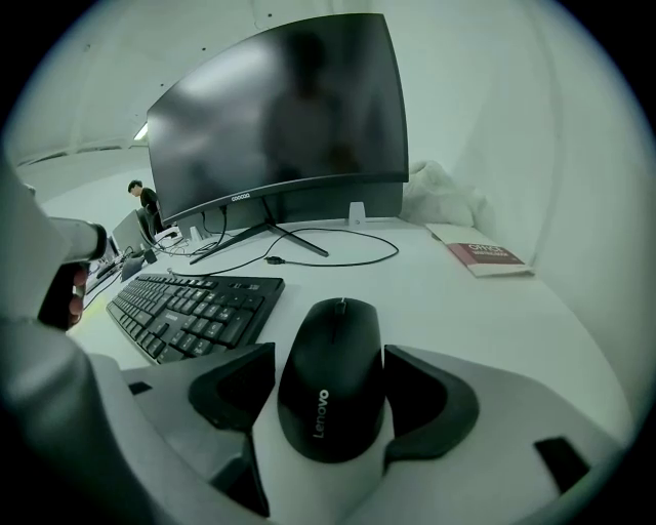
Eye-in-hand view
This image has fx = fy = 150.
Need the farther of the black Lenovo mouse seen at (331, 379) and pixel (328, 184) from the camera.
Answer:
Pixel (328, 184), by depth.
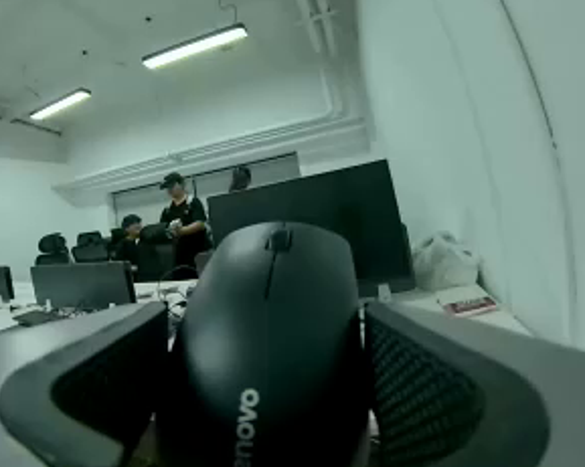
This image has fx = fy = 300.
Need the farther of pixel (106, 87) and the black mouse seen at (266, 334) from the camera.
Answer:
Pixel (106, 87), by depth.
